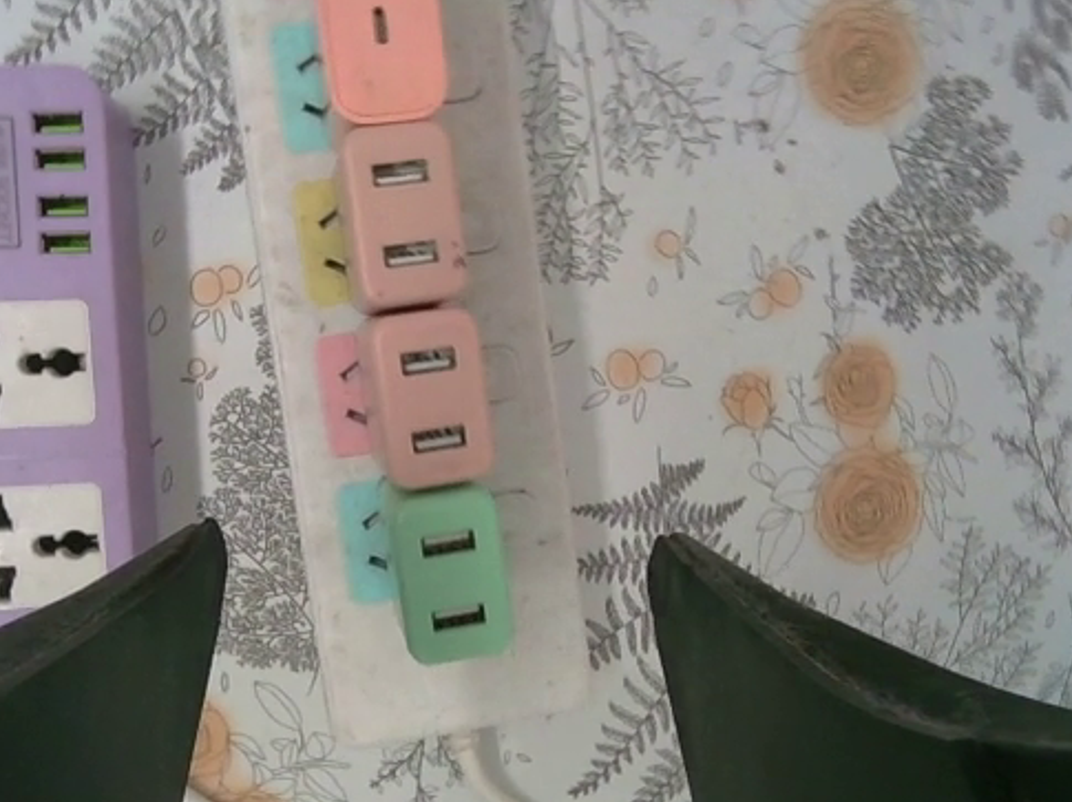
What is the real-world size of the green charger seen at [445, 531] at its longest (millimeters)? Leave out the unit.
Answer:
41
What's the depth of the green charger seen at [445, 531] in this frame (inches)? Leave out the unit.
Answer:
7.9
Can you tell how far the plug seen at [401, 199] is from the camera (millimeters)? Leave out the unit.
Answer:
196
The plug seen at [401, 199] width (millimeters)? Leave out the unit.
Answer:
26
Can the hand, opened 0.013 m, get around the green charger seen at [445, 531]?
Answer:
No.
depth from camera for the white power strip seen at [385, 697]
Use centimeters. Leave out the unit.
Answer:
25.0
